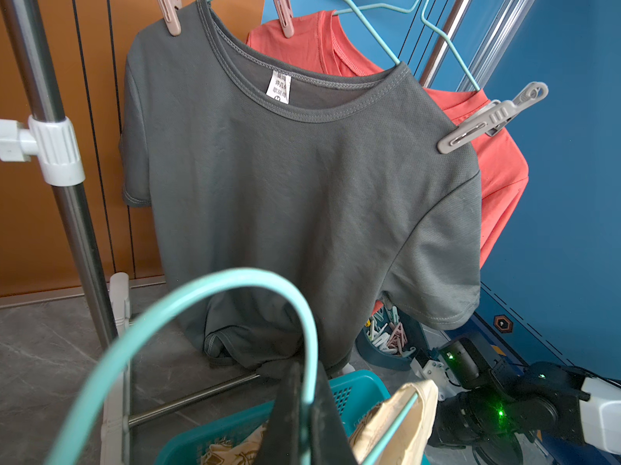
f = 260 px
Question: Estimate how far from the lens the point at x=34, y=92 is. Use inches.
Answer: 7.2 in

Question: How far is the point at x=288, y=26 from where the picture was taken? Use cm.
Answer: 32.5 cm

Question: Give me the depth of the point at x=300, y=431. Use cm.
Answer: 6.9 cm

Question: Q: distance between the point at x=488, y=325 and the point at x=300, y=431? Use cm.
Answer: 84.3 cm

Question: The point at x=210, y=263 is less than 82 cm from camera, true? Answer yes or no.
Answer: Yes

